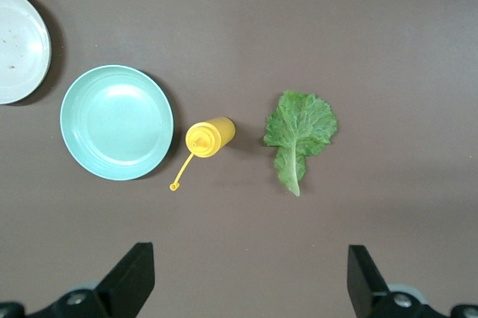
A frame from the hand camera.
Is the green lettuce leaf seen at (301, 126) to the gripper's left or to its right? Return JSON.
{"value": "right"}
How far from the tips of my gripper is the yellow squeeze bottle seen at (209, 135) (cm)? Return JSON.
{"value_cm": 28.4}
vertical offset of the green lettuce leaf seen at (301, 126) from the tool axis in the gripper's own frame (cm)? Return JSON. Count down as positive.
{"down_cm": -2.3}
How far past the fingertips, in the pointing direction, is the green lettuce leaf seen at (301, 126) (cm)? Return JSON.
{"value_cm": 39.7}
